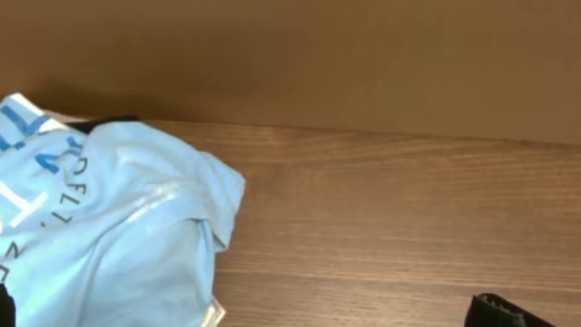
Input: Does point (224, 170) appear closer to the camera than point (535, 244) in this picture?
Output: Yes.
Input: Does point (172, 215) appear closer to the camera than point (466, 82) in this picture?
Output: Yes.
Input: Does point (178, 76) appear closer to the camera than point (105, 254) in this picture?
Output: No.
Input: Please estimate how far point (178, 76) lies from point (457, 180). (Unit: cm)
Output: 31.9 centimeters.
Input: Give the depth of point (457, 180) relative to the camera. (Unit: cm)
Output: 53.8 centimeters.
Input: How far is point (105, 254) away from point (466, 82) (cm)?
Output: 33.2 centimeters.
